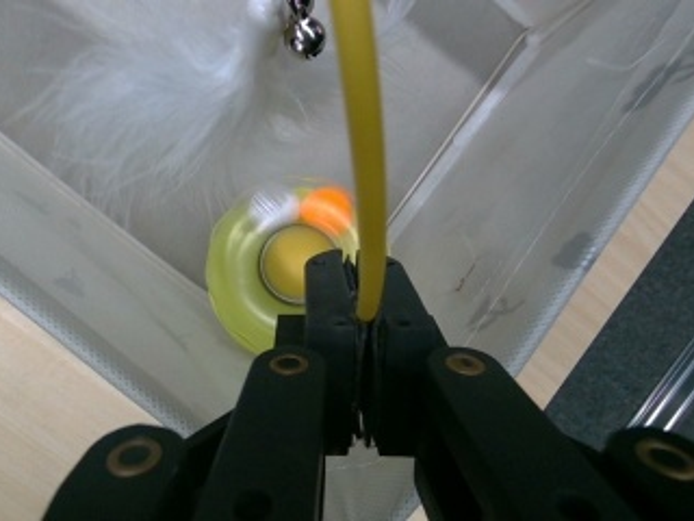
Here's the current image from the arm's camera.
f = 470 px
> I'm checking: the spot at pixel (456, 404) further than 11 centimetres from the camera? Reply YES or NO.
NO
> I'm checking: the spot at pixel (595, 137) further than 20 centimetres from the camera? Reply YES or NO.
NO
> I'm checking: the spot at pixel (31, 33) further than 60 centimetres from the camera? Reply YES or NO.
NO
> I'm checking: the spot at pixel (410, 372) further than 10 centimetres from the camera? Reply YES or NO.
NO
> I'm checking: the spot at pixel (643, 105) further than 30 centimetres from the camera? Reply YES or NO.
NO
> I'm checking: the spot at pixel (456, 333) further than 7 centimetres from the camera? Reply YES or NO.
YES
